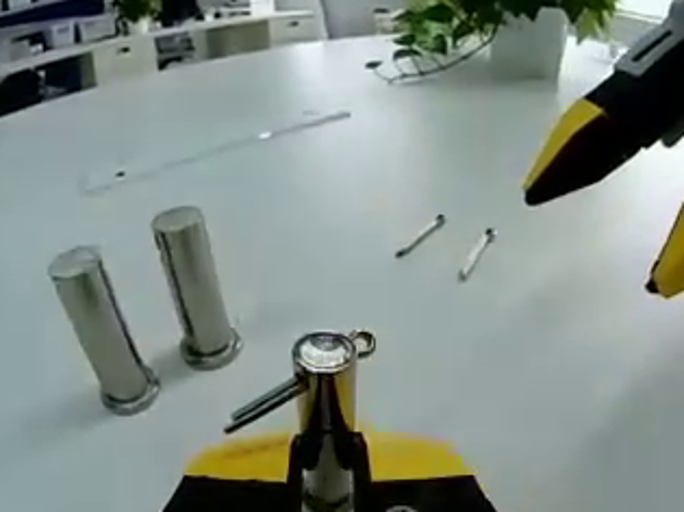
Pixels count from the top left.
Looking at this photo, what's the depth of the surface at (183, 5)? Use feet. Approx. 10.3 ft.
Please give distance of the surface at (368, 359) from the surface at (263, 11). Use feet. Approx. 12.9 ft.
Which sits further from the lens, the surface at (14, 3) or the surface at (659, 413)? The surface at (14, 3).
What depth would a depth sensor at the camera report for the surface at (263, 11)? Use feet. Approx. 11.3 ft.
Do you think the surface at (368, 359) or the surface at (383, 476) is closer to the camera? The surface at (383, 476).
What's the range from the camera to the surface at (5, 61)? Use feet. Approx. 11.5 ft.
